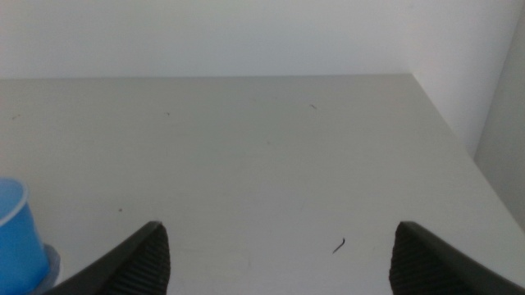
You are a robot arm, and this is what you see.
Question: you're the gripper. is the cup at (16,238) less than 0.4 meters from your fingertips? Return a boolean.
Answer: true

